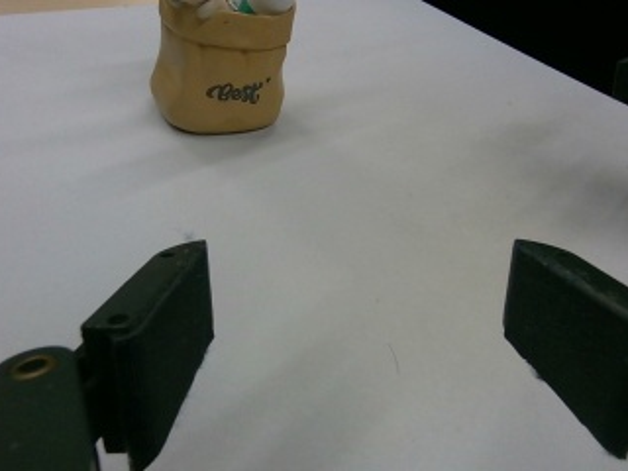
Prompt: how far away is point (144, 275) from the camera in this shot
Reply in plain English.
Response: It's roughly 8.2 centimeters from the lens.

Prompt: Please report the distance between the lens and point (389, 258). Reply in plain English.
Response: 22.8 centimeters.

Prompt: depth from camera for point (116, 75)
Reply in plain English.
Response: About 30.2 centimeters from the camera.

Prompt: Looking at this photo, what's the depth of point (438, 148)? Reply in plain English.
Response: 32.0 centimeters.

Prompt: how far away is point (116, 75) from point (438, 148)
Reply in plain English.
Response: Close to 23.9 centimeters.

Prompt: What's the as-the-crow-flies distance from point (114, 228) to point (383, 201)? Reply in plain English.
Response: Straight line: 15.1 centimeters.

